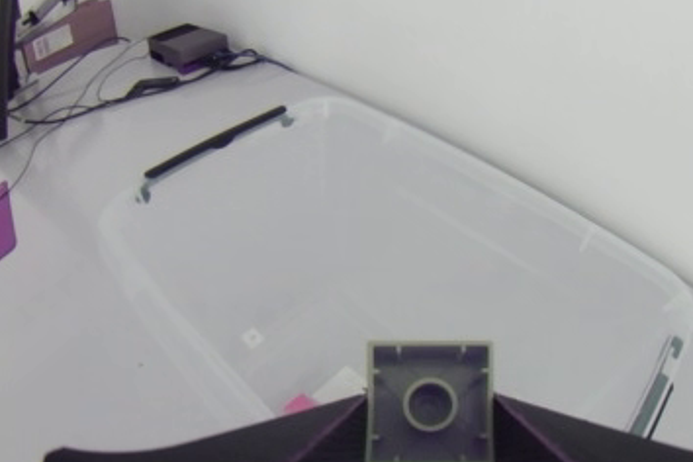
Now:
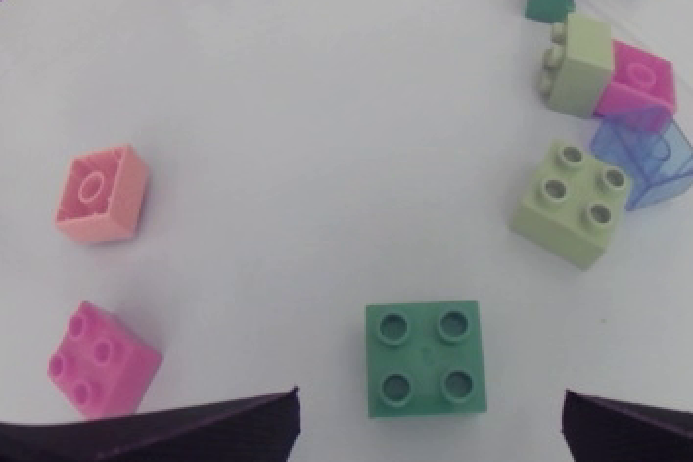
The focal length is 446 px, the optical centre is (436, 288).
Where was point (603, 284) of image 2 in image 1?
out of view
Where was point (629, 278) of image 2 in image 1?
out of view
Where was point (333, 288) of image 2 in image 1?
out of view
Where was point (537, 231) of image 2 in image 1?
out of view
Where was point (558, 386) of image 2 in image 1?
out of view
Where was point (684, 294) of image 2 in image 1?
out of view
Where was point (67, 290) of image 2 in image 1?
out of view
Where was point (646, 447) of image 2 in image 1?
on the gripper
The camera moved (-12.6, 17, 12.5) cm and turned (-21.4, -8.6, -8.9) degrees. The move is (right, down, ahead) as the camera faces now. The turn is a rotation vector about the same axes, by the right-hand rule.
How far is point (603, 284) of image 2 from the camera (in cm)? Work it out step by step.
Match in image 1: out of view, so can't triangulate
Depth by eye ≈ 14.8 cm
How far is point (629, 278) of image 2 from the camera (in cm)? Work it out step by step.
Match in image 1: out of view, so can't triangulate
Depth by eye ≈ 14.9 cm
